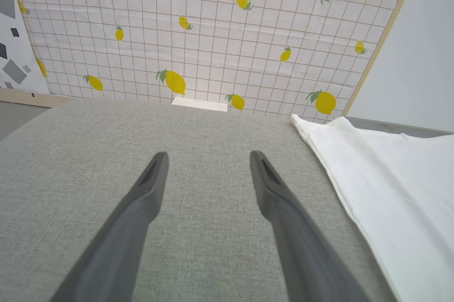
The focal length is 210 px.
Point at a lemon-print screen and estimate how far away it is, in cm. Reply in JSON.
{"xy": [205, 41], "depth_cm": 71.9}
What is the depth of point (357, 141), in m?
0.28
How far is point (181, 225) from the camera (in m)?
0.17
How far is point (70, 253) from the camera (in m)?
0.14
